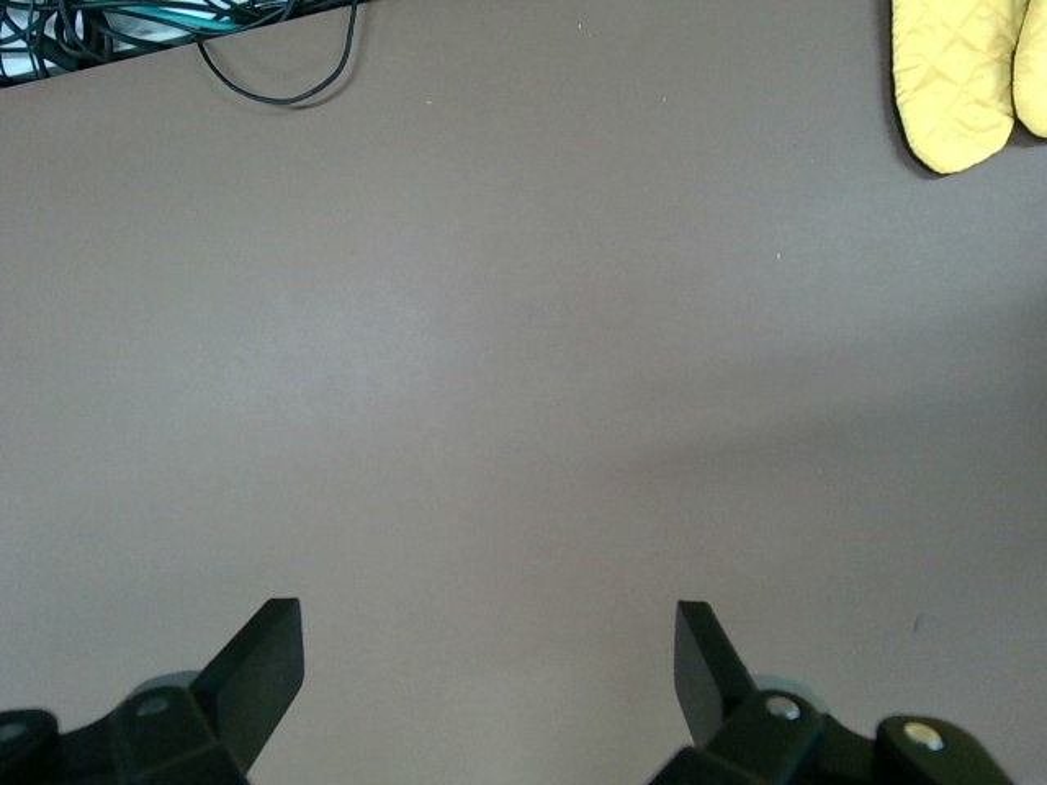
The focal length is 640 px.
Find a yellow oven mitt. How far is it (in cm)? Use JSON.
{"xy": [954, 44], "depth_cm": 55.3}
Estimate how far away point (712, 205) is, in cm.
58.8
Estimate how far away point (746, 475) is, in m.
0.603
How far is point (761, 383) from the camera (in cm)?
59.7
